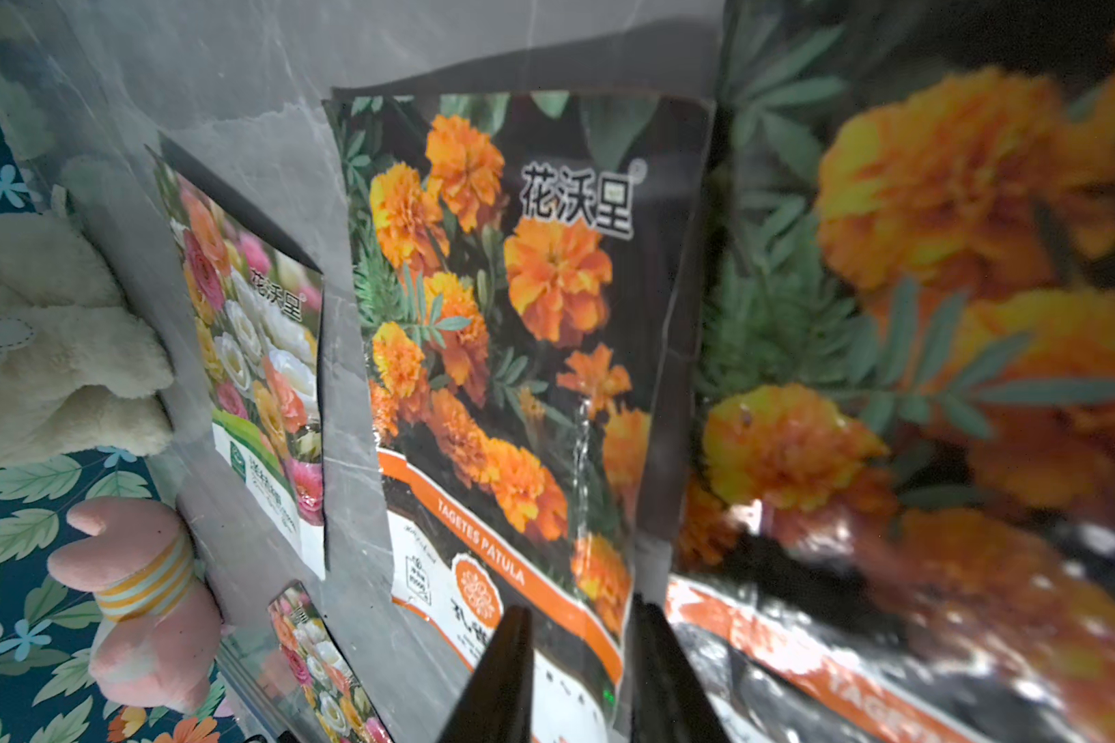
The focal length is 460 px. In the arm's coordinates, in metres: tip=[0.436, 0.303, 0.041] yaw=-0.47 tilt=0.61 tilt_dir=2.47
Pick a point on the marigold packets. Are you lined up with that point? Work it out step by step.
Marigold packets: at (501, 339)
Going straight down, the gripper lands at: (616, 591)
Error right in the image ~ -0.034 m
Error up in the image ~ 0.049 m
Image right, in the arm's axes = (cos(yaw), sin(yaw)) = (cos(-0.47), sin(-0.47)) = (0.892, -0.453)
Image up, in the arm's axes = (-sin(yaw), cos(yaw)) = (0.453, 0.892)
Move = error right * image right + error up * image up = -0.034 * (0.892, -0.453) + 0.049 * (0.453, 0.892) = (-0.008, 0.059) m
Goal = tip + move = (0.436, 0.303) + (-0.008, 0.059) = (0.428, 0.362) m
Distance to move = sqrt((-0.008)**2 + 0.059**2) = 0.060 m
Lined up (within 0.02 m)? 0.060 >= 0.02, so no
